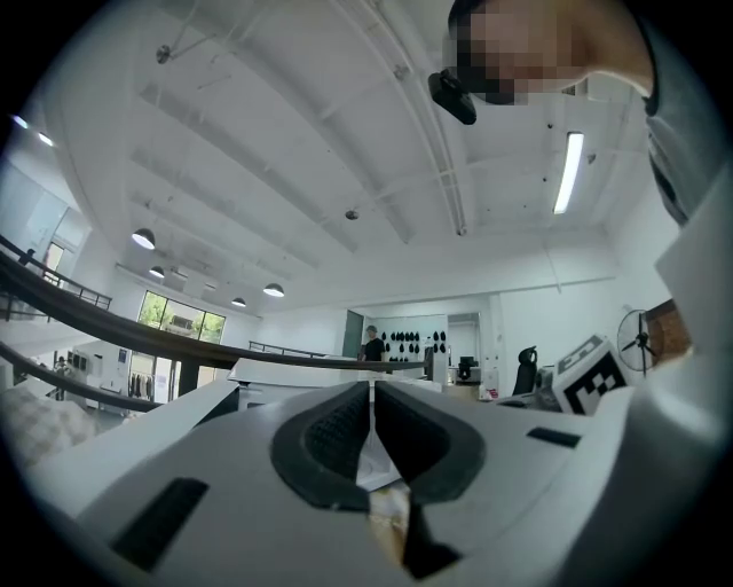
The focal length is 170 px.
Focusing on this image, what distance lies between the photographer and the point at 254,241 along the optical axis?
3868 millimetres

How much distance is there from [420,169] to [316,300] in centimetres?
408.0

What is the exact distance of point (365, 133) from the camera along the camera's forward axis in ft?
5.905

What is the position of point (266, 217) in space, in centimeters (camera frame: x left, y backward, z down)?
(224.3, -328.9, -167.3)

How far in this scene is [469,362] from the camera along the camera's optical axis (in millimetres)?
4355

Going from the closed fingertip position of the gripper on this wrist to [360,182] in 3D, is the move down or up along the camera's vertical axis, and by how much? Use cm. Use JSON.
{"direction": "up", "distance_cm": 175.4}

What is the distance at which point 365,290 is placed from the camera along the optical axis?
4111 millimetres

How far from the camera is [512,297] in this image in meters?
2.593

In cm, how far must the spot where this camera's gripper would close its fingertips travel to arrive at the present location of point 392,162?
289.1

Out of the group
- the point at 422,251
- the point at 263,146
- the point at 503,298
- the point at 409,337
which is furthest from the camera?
the point at 409,337

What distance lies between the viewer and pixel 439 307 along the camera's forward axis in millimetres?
4541

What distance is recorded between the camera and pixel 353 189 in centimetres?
269.7

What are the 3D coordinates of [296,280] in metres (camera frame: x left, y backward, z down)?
(2.433, -5.530, -0.441)

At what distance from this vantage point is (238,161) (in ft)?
6.483

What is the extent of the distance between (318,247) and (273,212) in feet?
4.545

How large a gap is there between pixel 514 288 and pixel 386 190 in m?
2.791

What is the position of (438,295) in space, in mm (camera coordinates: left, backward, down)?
(-1356, -3240, 35)

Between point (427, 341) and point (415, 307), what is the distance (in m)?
1.024

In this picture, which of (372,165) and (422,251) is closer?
(372,165)

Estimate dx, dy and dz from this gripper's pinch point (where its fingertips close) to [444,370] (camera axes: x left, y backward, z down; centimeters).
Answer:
(-207.6, -416.3, 206.7)

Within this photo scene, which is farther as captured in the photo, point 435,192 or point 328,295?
point 328,295

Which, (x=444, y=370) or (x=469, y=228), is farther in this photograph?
(x=444, y=370)

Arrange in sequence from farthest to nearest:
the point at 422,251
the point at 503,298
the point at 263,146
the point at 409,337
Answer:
the point at 409,337
the point at 422,251
the point at 503,298
the point at 263,146

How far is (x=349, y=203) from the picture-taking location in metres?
2.998

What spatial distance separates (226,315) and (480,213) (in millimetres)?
8146

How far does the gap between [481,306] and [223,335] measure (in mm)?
8340

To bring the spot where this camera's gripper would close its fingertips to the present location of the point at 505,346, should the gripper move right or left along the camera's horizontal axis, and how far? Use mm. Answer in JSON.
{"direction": "right", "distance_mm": 2422}
